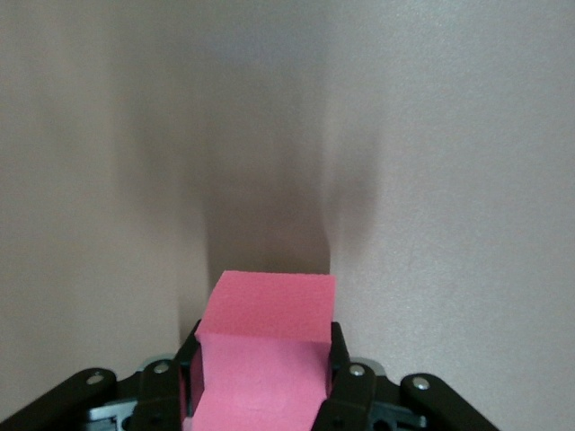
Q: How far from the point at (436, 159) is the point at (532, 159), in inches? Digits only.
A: 1.8
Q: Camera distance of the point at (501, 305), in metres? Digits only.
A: 0.185
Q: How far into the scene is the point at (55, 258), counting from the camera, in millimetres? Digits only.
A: 218
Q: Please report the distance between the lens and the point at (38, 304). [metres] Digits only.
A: 0.227
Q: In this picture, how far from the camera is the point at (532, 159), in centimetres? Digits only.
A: 17.0
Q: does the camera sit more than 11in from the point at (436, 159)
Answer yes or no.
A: No.
